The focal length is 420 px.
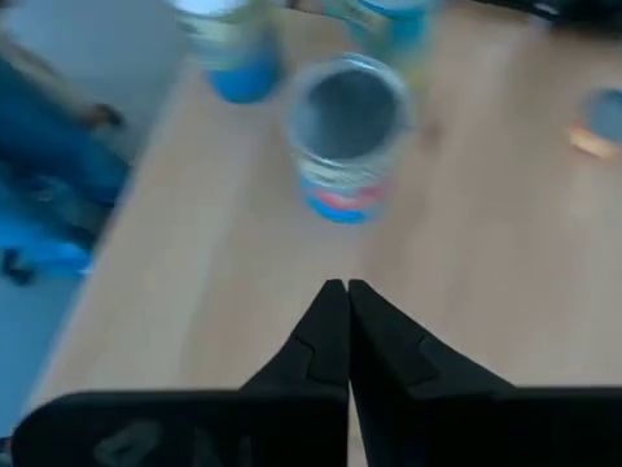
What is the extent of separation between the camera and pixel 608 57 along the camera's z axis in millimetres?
490

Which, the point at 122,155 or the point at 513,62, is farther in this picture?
the point at 122,155

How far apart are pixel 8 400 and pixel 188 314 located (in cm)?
134.2

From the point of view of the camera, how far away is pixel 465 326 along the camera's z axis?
0.420 metres

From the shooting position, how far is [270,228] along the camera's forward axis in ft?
1.006

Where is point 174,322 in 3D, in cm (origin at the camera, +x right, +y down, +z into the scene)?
(-9.8, 6.3, 29.4)

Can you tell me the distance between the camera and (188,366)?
0.285 m

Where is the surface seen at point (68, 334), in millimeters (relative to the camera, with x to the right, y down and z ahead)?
(-177, 73, 296)

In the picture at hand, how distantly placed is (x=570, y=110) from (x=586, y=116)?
0.133ft

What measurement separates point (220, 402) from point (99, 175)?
127.3cm

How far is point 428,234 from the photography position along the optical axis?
449mm

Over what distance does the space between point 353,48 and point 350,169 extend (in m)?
0.172

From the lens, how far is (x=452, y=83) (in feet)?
1.629

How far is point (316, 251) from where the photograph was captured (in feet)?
0.983

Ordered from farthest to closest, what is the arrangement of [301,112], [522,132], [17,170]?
[17,170] → [522,132] → [301,112]

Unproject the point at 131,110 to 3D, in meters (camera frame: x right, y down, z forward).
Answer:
(-0.635, -0.432, 1.442)

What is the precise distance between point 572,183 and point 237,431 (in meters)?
0.512

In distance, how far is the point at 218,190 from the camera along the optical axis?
0.318 meters

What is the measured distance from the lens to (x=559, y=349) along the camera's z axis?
407 mm

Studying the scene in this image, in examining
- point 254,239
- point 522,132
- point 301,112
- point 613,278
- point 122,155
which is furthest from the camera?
point 122,155

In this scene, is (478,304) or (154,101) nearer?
(478,304)

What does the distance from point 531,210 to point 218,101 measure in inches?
13.39

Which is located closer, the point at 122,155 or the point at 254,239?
the point at 254,239
